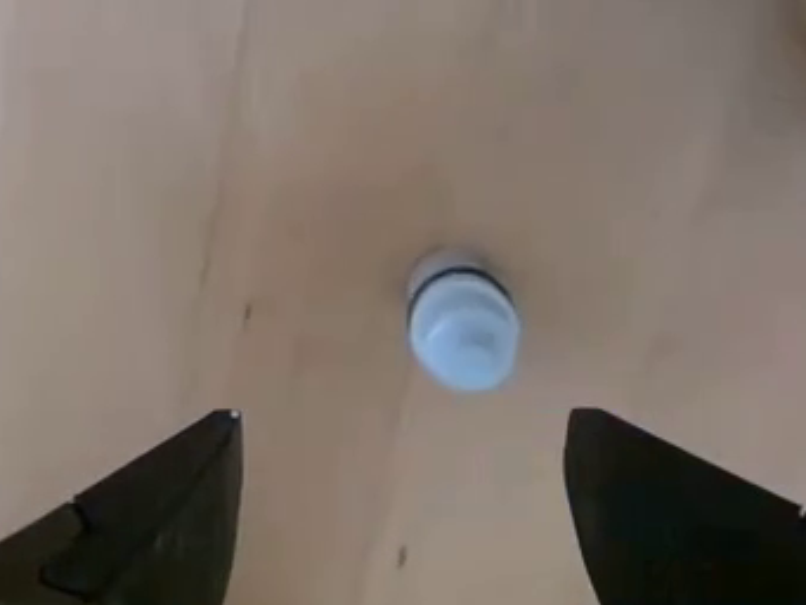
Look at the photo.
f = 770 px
Is the pointing axis of your fingers within 2 in of the small white bottle at <462, 322>? Yes
